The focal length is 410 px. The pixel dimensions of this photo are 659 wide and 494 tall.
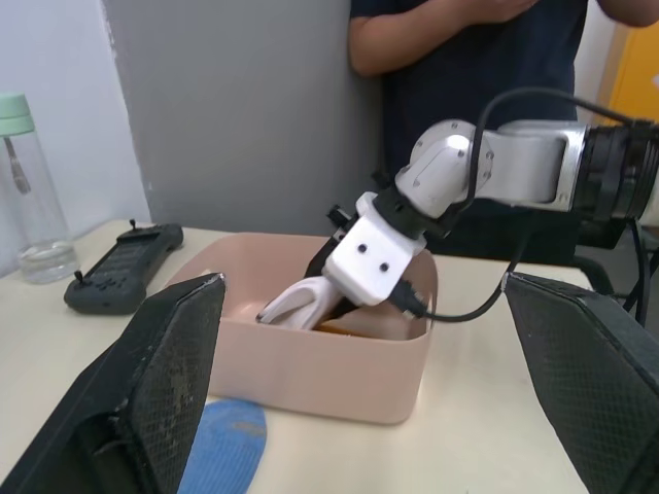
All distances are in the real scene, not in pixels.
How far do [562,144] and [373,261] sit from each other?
0.146 m

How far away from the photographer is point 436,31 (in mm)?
616

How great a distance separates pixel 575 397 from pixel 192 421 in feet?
0.236

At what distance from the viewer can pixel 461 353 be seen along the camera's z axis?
40.6 cm

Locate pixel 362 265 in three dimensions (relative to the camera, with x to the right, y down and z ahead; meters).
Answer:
(0.023, 0.013, 0.276)

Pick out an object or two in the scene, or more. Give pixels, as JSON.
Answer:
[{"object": "person", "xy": [474, 73]}]

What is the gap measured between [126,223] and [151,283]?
254mm

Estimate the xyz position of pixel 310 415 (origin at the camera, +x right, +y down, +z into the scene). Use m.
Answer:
(-0.016, 0.144, 0.345)

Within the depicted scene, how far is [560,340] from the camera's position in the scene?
7.8 cm

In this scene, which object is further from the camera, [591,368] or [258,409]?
[258,409]

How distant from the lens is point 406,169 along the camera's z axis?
29.9 centimetres

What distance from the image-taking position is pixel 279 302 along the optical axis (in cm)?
34.1

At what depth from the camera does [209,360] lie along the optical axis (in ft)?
0.291

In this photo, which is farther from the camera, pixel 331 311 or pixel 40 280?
pixel 40 280

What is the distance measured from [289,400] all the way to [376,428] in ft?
0.244

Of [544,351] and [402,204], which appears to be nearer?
[544,351]

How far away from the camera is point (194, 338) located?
3.10 inches

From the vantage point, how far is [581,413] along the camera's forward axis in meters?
0.073
